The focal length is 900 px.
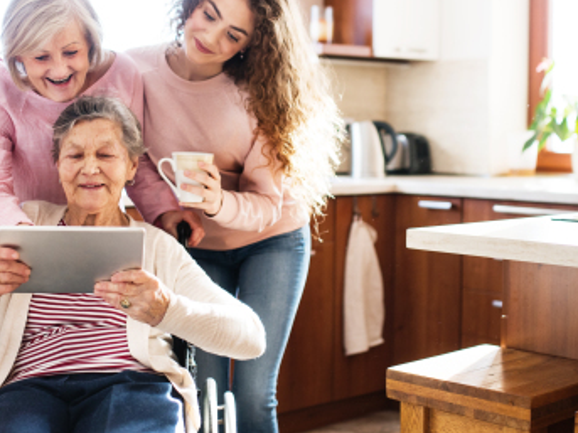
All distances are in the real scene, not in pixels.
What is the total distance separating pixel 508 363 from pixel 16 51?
114 centimetres

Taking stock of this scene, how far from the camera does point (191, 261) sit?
1746 mm

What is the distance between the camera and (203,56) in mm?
1905

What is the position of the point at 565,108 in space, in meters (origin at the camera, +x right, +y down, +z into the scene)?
(1.13, -0.44, 3.70)

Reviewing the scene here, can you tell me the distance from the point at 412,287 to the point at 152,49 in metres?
1.83

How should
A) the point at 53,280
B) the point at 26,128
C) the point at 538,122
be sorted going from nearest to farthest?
the point at 53,280, the point at 26,128, the point at 538,122

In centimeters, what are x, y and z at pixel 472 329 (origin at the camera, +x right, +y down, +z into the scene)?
(67, 41, 336)

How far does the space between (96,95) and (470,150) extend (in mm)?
2521

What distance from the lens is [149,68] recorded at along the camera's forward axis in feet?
6.47

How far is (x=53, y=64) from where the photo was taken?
166 cm

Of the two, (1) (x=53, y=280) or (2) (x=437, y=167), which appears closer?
(1) (x=53, y=280)

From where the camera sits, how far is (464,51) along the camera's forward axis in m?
3.97

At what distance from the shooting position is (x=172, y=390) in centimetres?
164

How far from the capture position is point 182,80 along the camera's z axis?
77.5 inches

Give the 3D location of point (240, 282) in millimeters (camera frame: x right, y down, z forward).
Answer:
(-115, 154, 2128)

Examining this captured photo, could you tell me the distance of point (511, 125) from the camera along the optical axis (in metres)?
4.03

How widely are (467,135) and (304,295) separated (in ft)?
3.93

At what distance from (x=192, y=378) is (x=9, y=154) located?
0.57 metres

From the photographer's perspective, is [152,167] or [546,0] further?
[546,0]

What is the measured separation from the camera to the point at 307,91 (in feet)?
6.73

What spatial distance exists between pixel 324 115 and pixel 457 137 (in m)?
2.01

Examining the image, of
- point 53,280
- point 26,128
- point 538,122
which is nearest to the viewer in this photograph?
point 53,280

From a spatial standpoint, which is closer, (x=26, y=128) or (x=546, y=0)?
(x=26, y=128)
